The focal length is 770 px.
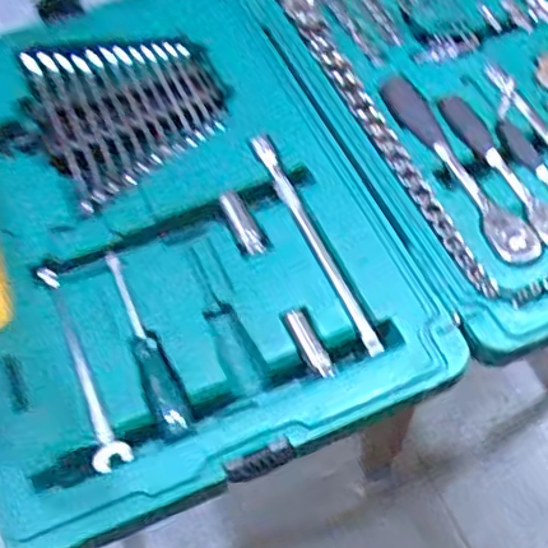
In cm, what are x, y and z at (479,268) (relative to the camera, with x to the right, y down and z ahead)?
(17.5, -0.5, 65.0)

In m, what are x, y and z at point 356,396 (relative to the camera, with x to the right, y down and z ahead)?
(0.064, 0.095, 0.592)

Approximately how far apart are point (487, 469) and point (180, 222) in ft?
1.91

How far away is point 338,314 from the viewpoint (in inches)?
25.04

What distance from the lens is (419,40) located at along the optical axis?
0.83 metres

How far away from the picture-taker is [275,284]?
0.65 meters

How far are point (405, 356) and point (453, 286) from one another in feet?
0.26

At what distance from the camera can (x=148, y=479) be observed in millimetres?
568

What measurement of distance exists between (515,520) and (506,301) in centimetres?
48.9

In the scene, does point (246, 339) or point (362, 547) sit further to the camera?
point (362, 547)

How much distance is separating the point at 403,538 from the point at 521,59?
60.5cm

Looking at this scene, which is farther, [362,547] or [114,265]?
[362,547]

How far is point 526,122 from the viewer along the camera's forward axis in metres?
0.75

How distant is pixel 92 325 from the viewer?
25.36 inches

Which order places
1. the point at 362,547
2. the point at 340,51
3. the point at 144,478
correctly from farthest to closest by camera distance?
the point at 362,547
the point at 340,51
the point at 144,478

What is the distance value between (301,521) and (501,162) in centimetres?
52.5

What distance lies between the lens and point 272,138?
2.455 feet

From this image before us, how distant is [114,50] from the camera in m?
0.83

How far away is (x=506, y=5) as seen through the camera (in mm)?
836

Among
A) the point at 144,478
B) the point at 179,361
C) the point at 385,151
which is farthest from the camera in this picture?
the point at 385,151

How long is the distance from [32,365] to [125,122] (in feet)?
0.90

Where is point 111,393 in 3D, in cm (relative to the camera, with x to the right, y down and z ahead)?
(-13.0, 9.6, 61.8)

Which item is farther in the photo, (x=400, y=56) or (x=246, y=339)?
(x=400, y=56)
